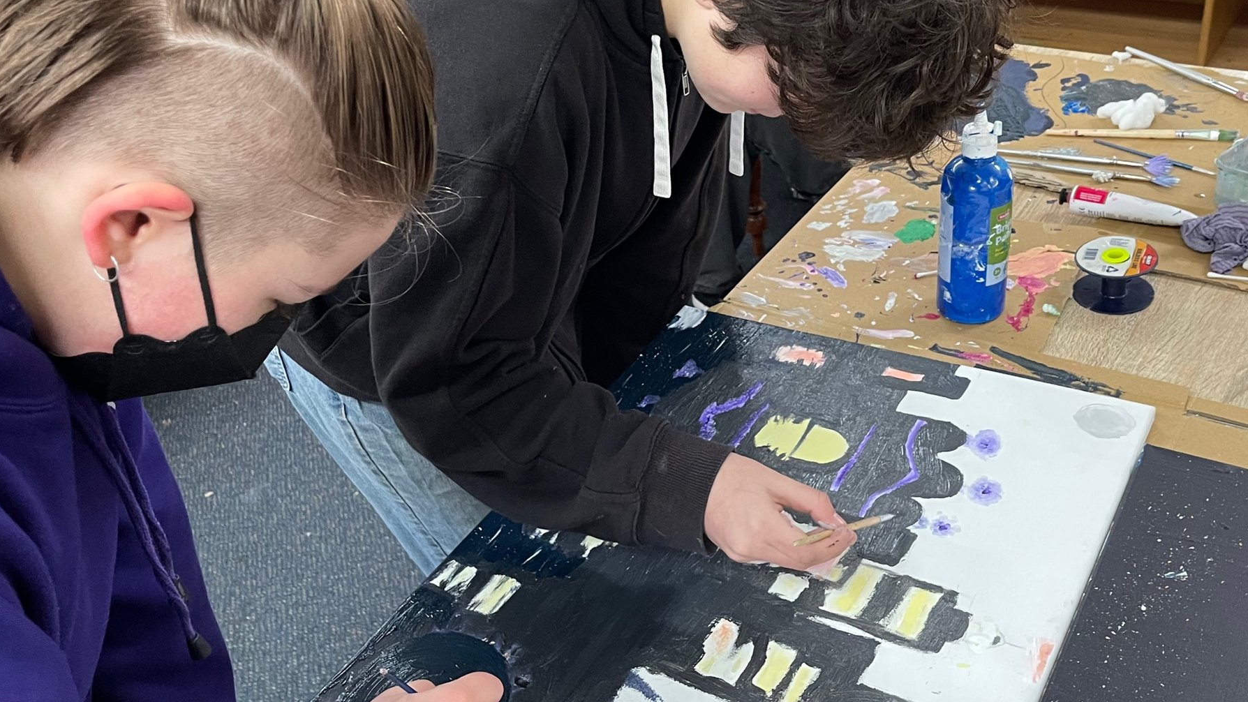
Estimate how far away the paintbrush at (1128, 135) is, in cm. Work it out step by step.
Edges: (1044, 131), (1237, 136)
Actual size parallel to the image plane ≈ 25.2 cm
Apparent size = √((1237 - 1044)² + (136 - 131)²) = 193 px
Focal length ≈ 1210 px
Depth = focal length · actual size / apparent size = 1210 · 25.2 / 193 = 158.0 cm
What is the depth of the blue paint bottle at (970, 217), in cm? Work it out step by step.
Edges: (980, 112), (974, 323)
Actual size parallel to the image plane ≈ 22.1 cm
Apparent size = √((980 - 974)² + (323 - 112)²) = 211 px
Depth = focal length · actual size / apparent size = 1210 · 22.1 / 211 = 126.7 cm
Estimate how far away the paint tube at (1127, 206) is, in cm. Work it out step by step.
Edges: (1059, 193), (1193, 219)
Actual size parallel to the image plane ≈ 16.3 cm
Apparent size = √((1193 - 1059)² + (219 - 193)²) = 136 px
Depth = focal length · actual size / apparent size = 1210 · 16.3 / 136 = 145.0 cm
